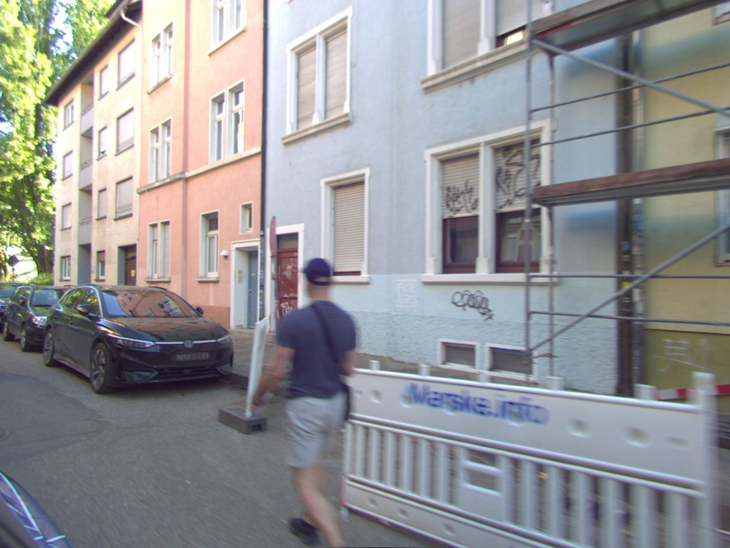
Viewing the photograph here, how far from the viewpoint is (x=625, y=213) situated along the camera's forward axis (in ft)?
18.8

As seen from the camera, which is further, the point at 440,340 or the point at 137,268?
the point at 137,268

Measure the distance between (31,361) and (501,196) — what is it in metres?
9.21

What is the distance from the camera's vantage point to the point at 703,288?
5.13 meters

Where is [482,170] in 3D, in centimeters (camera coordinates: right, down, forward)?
(186, -159, 714)

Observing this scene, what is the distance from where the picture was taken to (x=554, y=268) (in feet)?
20.4

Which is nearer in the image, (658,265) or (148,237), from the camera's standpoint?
(658,265)

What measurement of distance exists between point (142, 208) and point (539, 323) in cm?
1563

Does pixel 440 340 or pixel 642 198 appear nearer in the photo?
pixel 642 198

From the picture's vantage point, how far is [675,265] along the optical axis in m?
5.34

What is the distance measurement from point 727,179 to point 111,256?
846 inches

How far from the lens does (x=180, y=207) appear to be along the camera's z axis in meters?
14.9

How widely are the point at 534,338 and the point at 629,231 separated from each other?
73.0 inches

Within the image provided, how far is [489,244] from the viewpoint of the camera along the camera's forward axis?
22.8 ft

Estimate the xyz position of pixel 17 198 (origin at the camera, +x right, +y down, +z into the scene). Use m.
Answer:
(-24.26, -5.11, 32.59)

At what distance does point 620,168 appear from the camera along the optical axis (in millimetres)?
5668

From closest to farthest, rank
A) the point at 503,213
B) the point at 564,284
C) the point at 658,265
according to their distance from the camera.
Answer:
the point at 658,265 → the point at 564,284 → the point at 503,213

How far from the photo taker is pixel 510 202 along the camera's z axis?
689cm

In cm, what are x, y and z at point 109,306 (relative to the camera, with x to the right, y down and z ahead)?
(-394, 49, 717)

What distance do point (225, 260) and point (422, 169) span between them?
733cm

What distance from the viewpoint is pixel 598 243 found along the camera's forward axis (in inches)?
228

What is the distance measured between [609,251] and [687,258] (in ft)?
2.73

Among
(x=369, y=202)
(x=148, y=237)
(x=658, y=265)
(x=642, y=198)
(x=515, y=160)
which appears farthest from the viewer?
(x=148, y=237)
